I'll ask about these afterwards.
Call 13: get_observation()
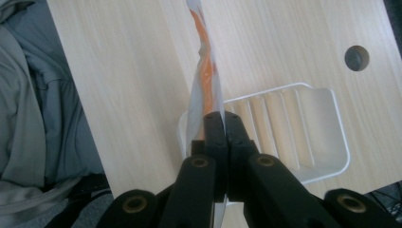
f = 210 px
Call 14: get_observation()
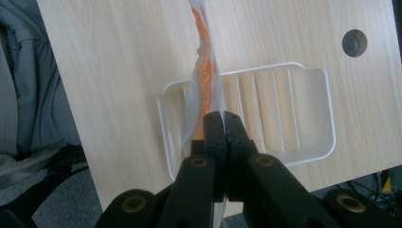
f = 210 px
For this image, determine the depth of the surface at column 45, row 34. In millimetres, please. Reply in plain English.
Approximately 380 mm.
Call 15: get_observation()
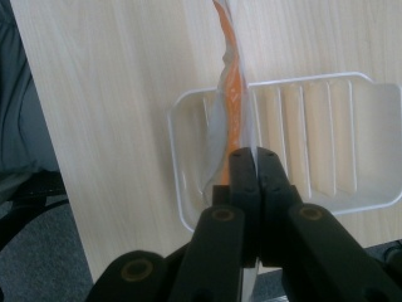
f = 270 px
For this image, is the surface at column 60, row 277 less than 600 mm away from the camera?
no
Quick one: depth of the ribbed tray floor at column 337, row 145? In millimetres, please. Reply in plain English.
The ribbed tray floor at column 337, row 145 sits about 314 mm away.
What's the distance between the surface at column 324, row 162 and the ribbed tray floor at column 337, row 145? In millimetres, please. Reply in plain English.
approx 26 mm
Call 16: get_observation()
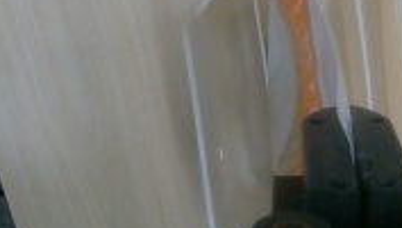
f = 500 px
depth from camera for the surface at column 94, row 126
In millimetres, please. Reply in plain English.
That's 340 mm.
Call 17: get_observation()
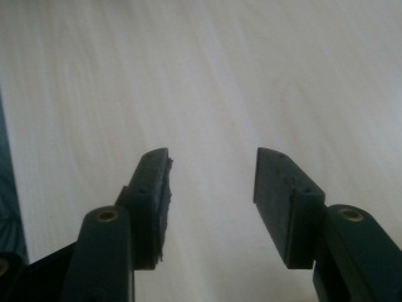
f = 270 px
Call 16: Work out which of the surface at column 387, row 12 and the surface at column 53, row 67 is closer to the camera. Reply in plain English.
The surface at column 387, row 12 is nearer.
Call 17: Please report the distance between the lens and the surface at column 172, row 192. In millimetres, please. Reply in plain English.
225 mm, roughly.
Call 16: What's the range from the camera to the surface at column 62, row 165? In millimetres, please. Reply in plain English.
I'd estimate 347 mm.
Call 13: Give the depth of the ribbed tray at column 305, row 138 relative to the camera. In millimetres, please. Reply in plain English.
The ribbed tray at column 305, row 138 sits about 334 mm away.
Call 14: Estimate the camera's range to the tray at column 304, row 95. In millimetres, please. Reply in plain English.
323 mm from the camera.
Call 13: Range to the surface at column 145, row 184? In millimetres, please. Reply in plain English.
Its depth is about 369 mm.
